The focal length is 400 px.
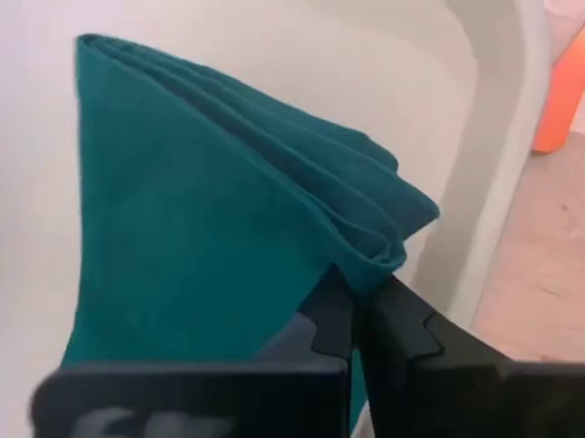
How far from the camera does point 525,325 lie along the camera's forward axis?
0.514ft

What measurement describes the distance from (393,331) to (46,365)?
0.180 m

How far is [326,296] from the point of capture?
0.263ft

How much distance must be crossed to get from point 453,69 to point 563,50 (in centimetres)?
4.9

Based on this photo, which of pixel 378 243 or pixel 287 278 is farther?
pixel 287 278

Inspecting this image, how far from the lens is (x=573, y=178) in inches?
6.27

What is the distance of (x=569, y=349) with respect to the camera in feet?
0.504

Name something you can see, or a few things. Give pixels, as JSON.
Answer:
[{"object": "napkin", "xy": [199, 231]}]

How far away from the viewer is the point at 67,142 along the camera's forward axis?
19.4 cm

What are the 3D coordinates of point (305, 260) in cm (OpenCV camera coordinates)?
(0.4, 1.2, 11.6)

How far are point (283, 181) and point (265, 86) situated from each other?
88mm

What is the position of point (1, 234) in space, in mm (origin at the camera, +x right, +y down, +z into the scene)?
(-137, 7, 194)

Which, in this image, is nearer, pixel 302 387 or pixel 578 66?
pixel 302 387

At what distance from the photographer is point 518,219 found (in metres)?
0.160

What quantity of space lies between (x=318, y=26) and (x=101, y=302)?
0.505 ft

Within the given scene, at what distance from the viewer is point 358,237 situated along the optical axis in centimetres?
10.2

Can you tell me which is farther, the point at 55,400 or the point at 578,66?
the point at 578,66

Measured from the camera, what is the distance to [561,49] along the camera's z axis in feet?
0.541
